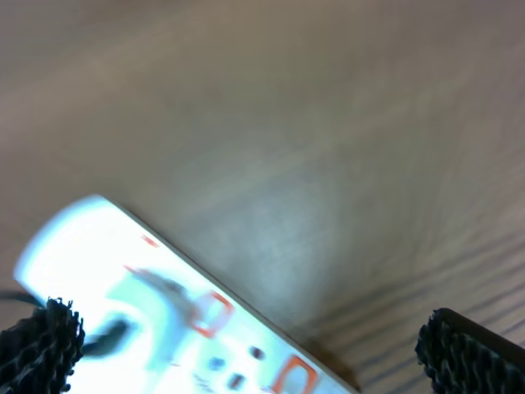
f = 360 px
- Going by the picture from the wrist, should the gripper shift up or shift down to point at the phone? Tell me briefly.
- Down, in the image.
